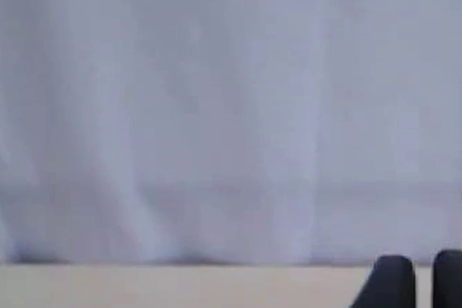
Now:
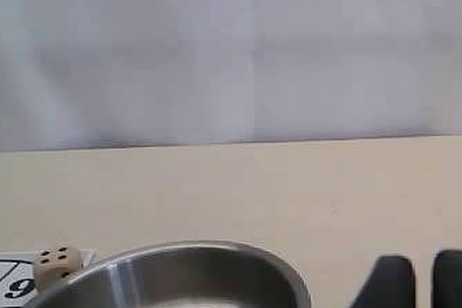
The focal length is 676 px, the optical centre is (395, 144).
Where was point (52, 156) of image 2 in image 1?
[148, 273]
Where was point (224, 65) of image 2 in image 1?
[291, 206]
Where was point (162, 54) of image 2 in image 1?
[242, 196]
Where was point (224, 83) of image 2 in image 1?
[290, 219]
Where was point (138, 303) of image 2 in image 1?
out of view
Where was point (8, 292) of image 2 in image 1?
out of view
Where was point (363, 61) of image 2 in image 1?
[406, 206]
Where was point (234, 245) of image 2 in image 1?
out of view
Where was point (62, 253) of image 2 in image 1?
out of view
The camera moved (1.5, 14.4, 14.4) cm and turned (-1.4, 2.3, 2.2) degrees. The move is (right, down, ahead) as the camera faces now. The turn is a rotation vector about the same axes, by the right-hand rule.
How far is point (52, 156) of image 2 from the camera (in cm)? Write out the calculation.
In image 1: (148, 273)
Lens distortion: small
With the camera's turn undone = (148, 273) rotated by (1.4, -2.3, -2.2) degrees = (123, 268)
Parallax in y = 268 − 156 = 112 px
Pixels from centre = 268 − 144 = 124 px
Depth = (focal length × move down − pixels from centre × move ahead) / parallax = (676 × 14.4 − 124 × 14.4) / 112 = (9734.4 − 1785.6) / 112 = 7948.8 / 112 = 71.0 cm
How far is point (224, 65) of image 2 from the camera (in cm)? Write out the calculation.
In image 1: (291, 206)
Lens distortion: small
With the camera's turn undone = (291, 206) rotated by (1.4, -2.3, -2.2) degrees = (265, 194)
Parallax in y = 194 − 65 = 129 px
Pixels from centre = 194 − 144 = 50 px
Depth = (focal length × move down − pixels from centre × move ahead) / parallax = (676 × 14.4 − 50 × 14.4) / 129 = (9734.4 − 720) / 129 = 9014.4 / 129 = 69.9 cm
